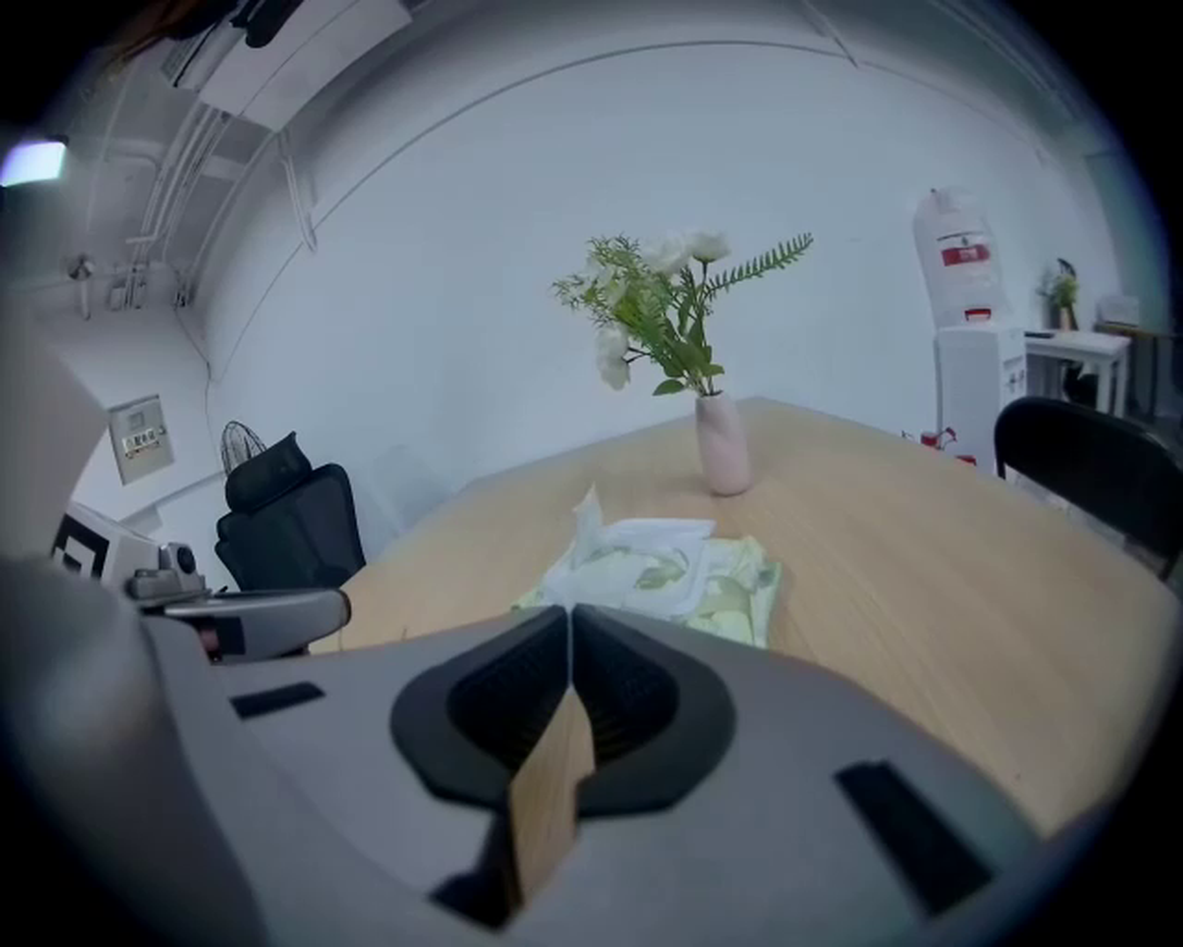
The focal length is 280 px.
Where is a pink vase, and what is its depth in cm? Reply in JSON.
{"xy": [723, 446], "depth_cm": 29.6}
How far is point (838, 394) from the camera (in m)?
0.69
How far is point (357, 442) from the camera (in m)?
1.02
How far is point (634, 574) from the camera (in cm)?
15.4
